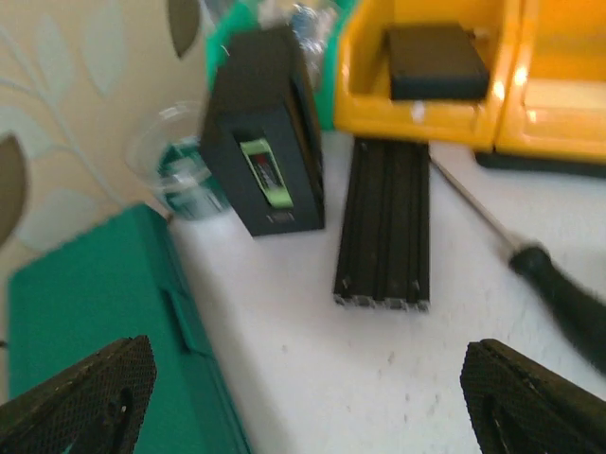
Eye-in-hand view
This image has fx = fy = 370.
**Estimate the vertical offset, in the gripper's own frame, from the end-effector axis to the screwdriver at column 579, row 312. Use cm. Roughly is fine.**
5 down

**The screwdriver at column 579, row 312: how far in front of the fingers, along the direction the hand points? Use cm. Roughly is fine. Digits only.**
9

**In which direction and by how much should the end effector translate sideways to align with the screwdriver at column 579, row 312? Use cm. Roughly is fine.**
14 to the right

